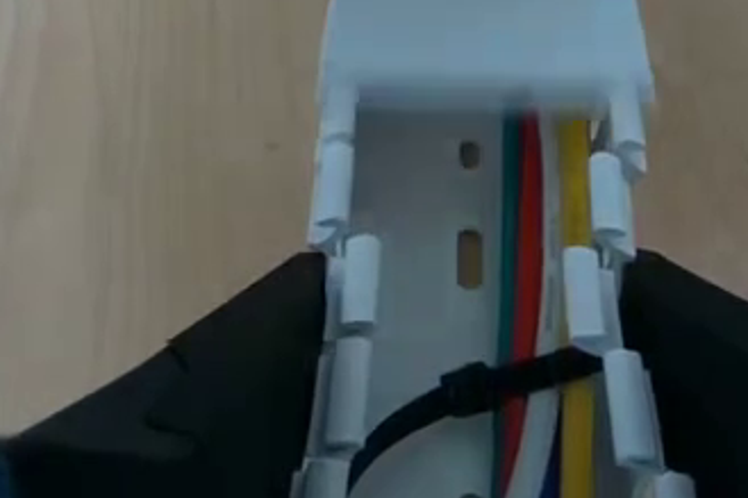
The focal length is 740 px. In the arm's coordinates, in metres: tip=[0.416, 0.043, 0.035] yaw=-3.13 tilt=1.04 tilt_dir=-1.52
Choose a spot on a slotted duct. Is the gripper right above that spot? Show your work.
Slotted duct: at (464, 230)
Going straight down, the gripper lands at: (481, 348)
Gap right in the image ≈ -0.003 m
Gap up in the image ≈ 0.023 m
Image right, in the arm's axes = (cos(yaw), sin(yaw)) = (cos(-3.13), sin(-3.13)) = (-1.000, -0.012)
Image up, in the arm's axes = (-sin(yaw), cos(yaw)) = (0.012, -1.000)
Move = gap right × image right + gap up × image up = -0.003 × (-1.000, -0.012) + 0.023 × (0.012, -1.000) = (0.003, -0.023) m
Goal = tip + move = (0.416, 0.043) + (0.003, -0.023) = (0.419, 0.020) m
Distance to move = √(0.003² + (-0.023)²) = 0.023 m
Lined up (within 0.02 m)? 0.023 ≥ 0.02, so no
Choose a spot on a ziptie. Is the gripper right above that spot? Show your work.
Ziptie: at (464, 394)
Going straight down, the gripper lands at: (481, 348)
Gap right in the image ≈ -0.003 m
Gap up in the image ≈ -0.009 m
Image right, in the arm's axes = (cos(yaw), sin(yaw)) = (cos(-3.13), sin(-3.13)) = (-1.000, -0.012)
Image up, in the arm's axes = (-sin(yaw), cos(yaw)) = (0.012, -1.000)
Move = gap right × image right + gap up × image up = -0.003 × (-1.000, -0.012) + (-0.009) × (0.012, -1.000) = (0.003, 0.009) m
Goal = tip + move = (0.416, 0.043) + (0.003, 0.009) = (0.419, 0.052) m
Distance to move = √(0.003² + 0.009²) = 0.009 m
Lined up (within 0.02 m)? 0.009 < 0.02, so yes
